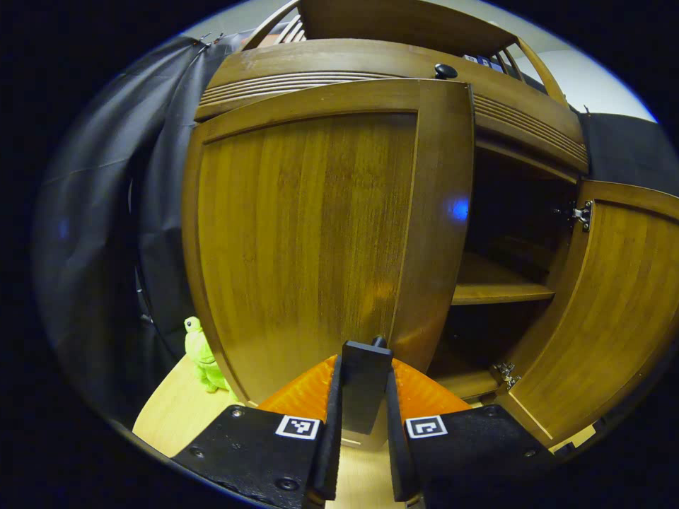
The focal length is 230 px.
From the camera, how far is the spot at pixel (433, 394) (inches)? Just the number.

2.7

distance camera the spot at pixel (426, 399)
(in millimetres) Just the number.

66

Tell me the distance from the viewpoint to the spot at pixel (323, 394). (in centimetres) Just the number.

7.8

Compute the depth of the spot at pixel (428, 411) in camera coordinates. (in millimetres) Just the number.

58

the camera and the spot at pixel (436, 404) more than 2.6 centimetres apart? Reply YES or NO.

YES

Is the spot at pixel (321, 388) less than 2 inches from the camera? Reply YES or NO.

NO

